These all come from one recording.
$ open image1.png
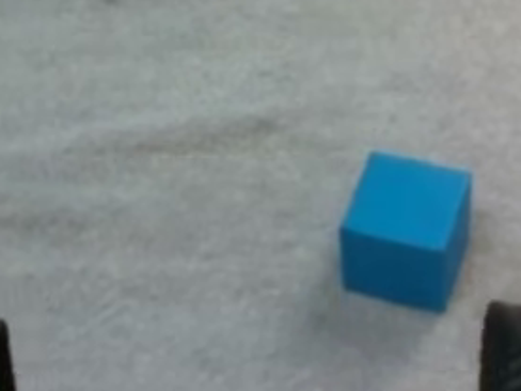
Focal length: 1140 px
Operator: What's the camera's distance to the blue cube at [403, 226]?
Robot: Roughly 42.5 cm
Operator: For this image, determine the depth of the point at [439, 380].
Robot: Roughly 42.5 cm
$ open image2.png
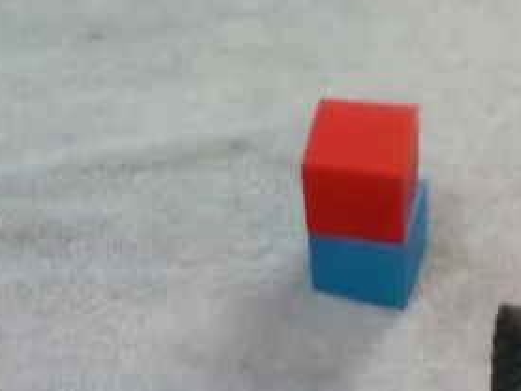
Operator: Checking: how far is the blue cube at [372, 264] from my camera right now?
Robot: Roughly 46.4 cm
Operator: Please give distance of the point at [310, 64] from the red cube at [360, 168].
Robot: Roughly 17.2 cm
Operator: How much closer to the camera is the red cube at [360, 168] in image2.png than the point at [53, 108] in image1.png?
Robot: 10.4 cm
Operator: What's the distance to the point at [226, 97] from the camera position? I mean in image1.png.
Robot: Roughly 52.7 cm
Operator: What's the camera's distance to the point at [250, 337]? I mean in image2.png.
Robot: Roughly 47.5 cm
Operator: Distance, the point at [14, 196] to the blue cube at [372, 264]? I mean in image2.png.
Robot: Roughly 18.2 cm
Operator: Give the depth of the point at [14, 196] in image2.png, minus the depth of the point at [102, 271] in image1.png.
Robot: 7.1 cm
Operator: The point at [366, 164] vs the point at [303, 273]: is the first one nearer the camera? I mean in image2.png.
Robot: Yes
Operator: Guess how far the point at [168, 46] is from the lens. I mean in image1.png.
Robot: Roughly 55.3 cm
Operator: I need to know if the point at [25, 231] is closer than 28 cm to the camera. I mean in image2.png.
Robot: No
